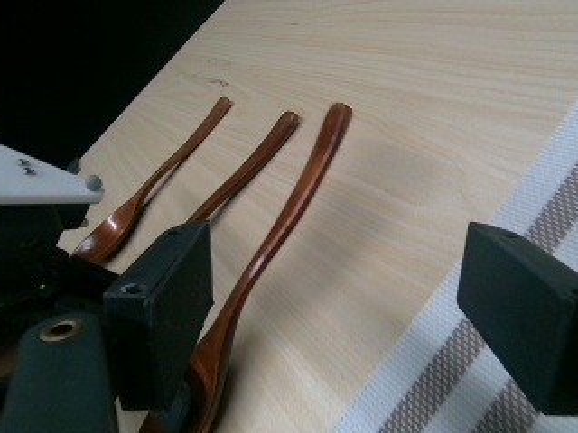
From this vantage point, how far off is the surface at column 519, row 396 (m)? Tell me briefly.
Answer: About 0.117 m.
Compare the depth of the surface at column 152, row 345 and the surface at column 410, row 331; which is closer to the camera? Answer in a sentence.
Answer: The surface at column 152, row 345 is closest.
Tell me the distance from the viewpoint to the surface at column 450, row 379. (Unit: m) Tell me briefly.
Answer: Roughly 0.130 m.
